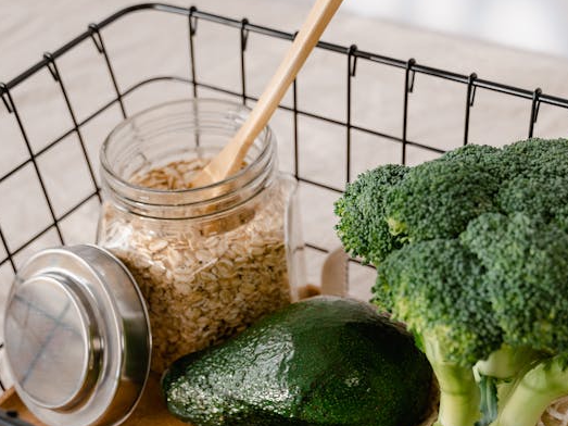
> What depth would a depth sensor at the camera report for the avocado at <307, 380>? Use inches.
27.3 inches
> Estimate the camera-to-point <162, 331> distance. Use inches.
29.8 inches
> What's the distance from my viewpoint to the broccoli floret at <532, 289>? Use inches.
23.7 inches
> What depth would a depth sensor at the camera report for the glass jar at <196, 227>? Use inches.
29.0 inches
